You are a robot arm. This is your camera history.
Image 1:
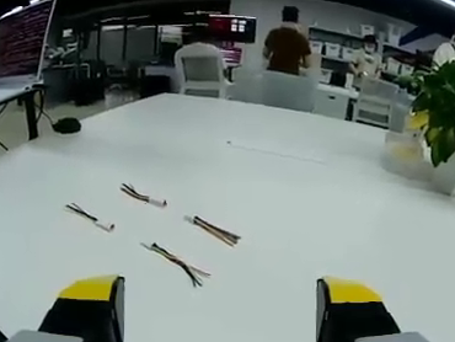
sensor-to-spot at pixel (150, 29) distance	4.6 m
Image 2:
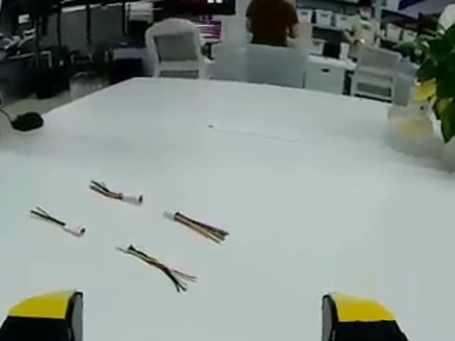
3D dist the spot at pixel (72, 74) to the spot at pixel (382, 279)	5.5 m
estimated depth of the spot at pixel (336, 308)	0.1 m
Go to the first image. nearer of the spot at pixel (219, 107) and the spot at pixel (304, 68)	the spot at pixel (219, 107)
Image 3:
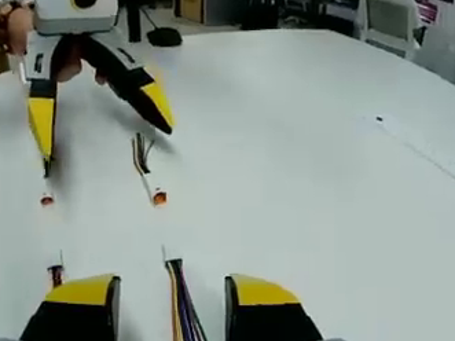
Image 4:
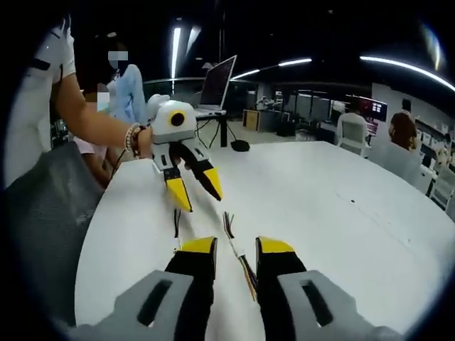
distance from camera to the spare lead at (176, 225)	0.2 m
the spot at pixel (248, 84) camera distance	5.2 m
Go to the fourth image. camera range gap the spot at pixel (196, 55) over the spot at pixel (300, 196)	3.3 m
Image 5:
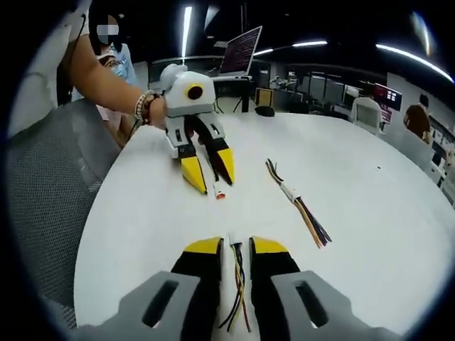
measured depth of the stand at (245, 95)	0.7 m
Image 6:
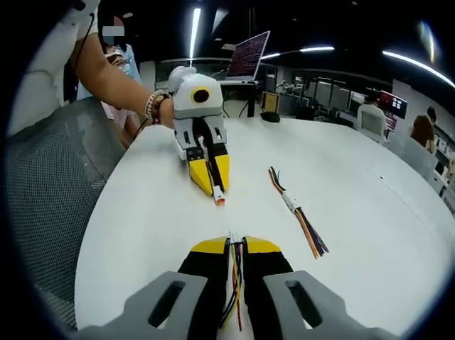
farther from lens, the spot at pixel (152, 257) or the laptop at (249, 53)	the laptop at (249, 53)
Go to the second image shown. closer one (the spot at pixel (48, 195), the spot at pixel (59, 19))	the spot at pixel (48, 195)
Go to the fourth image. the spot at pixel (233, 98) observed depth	5.4 m
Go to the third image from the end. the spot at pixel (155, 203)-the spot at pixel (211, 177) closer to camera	the spot at pixel (211, 177)
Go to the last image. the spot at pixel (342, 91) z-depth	3.4 m
